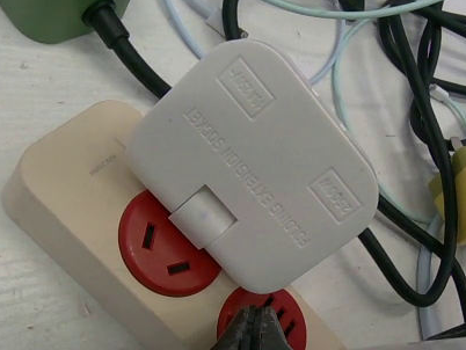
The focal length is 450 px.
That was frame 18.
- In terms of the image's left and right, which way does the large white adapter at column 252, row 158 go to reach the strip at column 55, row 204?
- Left.
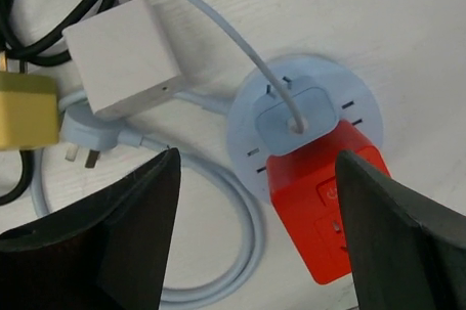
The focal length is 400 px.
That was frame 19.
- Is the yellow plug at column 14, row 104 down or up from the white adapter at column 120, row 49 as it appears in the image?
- Down.
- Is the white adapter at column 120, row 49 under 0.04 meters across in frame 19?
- Nope.
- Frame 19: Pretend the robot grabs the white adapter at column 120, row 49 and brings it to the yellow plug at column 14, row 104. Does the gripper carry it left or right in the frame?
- Left.
